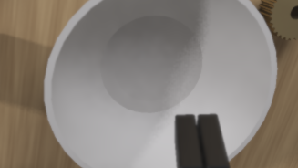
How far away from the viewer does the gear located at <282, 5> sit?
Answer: about 182 mm
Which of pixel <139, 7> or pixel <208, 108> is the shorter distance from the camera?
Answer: pixel <139, 7>
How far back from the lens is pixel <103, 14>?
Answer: about 162 mm
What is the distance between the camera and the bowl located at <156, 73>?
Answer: about 195 mm
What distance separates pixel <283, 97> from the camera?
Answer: about 224 mm
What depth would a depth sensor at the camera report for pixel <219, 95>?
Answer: about 197 mm
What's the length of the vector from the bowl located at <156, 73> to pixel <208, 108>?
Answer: about 37 mm
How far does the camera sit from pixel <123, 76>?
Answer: about 192 mm
